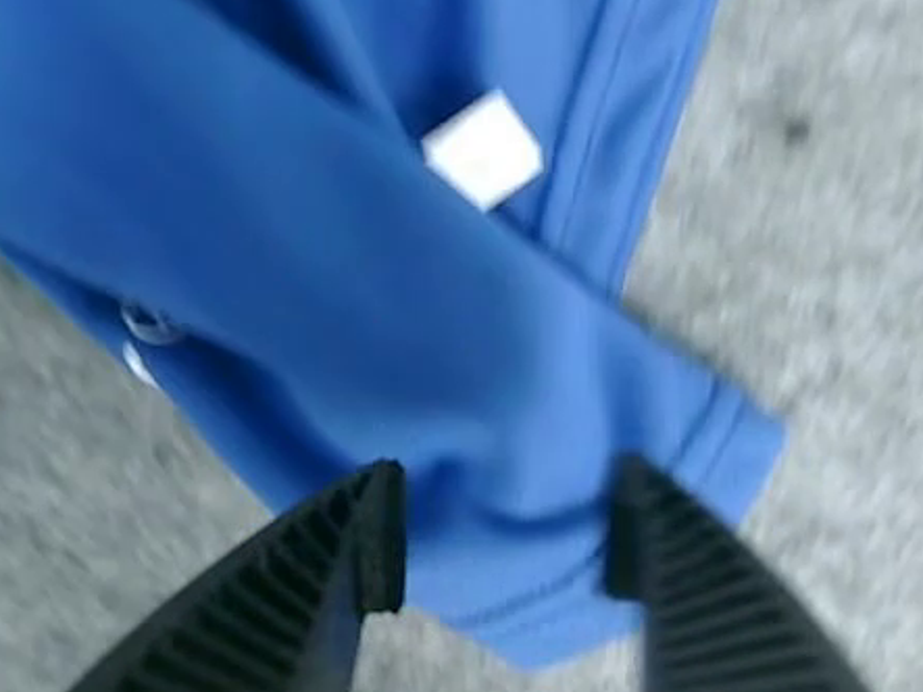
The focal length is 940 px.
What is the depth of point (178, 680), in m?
0.089
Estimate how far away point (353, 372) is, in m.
0.184
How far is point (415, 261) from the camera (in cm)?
18.4
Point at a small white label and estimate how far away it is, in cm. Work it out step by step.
Pixel: (482, 151)
Endpoints: (447, 181), (525, 125)
Size in pixels = √((525 - 447)² + (181 - 125)²) = 96 px
Real size ≈ 1.9 cm
Depth = focal length · real size / size in pixels = 940 · 1.9 / 96 = 18.6 cm
